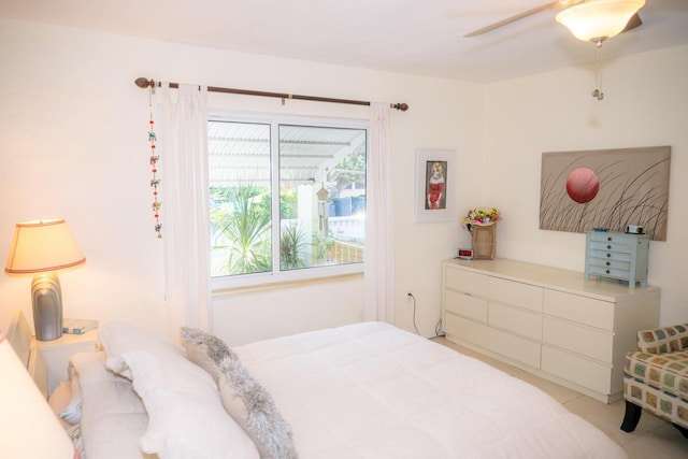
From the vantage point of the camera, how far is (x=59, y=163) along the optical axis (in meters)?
2.80

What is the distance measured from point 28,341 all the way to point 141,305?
791mm

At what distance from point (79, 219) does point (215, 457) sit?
2168 mm

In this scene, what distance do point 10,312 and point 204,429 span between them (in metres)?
2.12

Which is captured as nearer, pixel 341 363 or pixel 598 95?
pixel 598 95

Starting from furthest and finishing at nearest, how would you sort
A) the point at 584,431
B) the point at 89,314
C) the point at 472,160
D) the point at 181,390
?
the point at 472,160 > the point at 89,314 > the point at 584,431 > the point at 181,390

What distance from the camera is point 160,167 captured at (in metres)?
3.07

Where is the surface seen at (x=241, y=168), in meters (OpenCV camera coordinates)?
(-0.80, -0.48, 3.49)

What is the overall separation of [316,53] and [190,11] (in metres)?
1.07

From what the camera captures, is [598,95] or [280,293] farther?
[280,293]

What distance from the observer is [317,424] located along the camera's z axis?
181 centimetres

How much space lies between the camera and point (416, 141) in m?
4.18

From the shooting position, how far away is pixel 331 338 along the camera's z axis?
108 inches

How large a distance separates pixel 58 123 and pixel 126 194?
57 cm

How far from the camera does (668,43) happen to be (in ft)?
10.3

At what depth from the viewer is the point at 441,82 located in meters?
4.26

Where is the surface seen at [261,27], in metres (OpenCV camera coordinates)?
(-0.51, -1.24, 2.77)

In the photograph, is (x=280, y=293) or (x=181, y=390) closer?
(x=181, y=390)

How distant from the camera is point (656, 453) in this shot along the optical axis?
2629mm

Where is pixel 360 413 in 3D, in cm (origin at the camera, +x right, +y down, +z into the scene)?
(7, 77, 189)

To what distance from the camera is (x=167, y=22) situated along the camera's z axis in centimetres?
265

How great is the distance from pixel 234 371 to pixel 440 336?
10.2 feet

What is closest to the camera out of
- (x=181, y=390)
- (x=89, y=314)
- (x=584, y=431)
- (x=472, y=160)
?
(x=181, y=390)
